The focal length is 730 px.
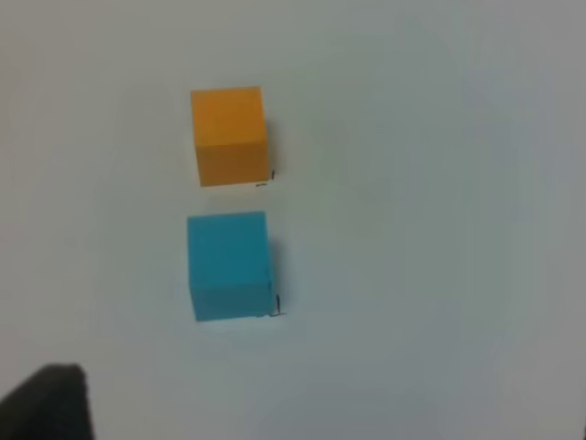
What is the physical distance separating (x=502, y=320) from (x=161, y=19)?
301 millimetres

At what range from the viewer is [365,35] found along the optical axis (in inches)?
19.62

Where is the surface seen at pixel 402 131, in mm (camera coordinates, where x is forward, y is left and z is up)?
(453, -69, 56)

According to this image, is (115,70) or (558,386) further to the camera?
(115,70)

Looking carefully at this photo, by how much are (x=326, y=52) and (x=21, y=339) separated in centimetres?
26.2

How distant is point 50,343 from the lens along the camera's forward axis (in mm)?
372

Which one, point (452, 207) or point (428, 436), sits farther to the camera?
point (452, 207)

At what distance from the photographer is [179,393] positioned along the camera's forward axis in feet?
1.178

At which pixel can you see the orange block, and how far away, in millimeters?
(228, 133), 397 millimeters

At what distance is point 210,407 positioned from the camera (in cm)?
35.5

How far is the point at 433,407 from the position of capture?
356 millimetres

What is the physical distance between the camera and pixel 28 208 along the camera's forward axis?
16.39 inches

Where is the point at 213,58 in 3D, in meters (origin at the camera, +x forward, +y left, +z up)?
(0.484, 0.053, 0.107)

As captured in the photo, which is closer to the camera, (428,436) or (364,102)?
(428,436)

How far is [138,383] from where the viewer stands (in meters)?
0.361

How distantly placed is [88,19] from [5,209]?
0.158 meters

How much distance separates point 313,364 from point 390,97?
0.190 metres

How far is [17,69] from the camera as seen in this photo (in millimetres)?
474
